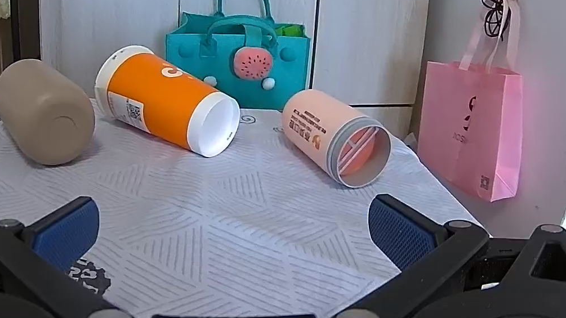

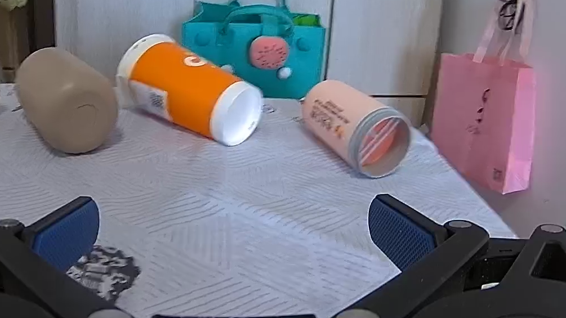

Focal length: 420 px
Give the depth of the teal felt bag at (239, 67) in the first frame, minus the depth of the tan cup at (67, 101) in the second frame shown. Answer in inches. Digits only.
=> 20.3
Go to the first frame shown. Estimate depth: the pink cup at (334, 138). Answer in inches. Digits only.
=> 13.2
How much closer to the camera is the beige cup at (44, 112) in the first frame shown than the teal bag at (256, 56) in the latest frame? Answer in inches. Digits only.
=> 20.6
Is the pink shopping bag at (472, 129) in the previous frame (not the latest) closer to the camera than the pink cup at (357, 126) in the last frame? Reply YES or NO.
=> NO.
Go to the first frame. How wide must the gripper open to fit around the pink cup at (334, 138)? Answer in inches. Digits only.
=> 2.3
